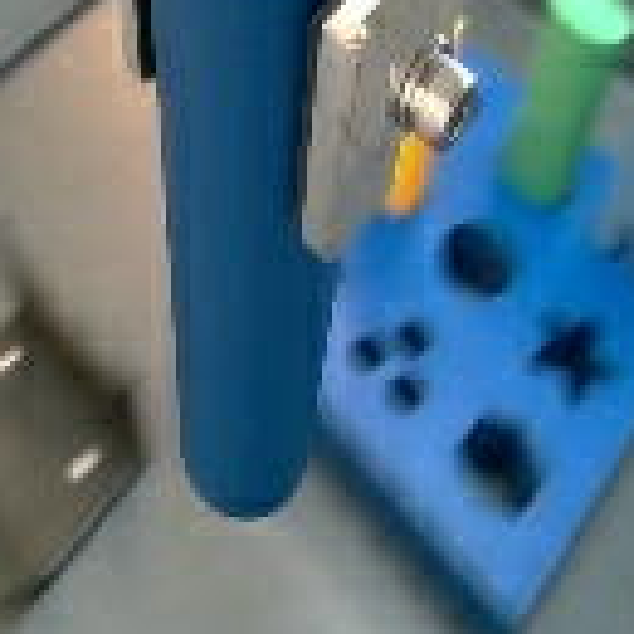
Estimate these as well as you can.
[INFO] depth to point (104, 270): 20 in
[INFO] range to point (129, 168): 21 in
[INFO] point (441, 290) distance from viewpoint: 18 in
[INFO] lens-to-point (524, 197) distance: 19 in
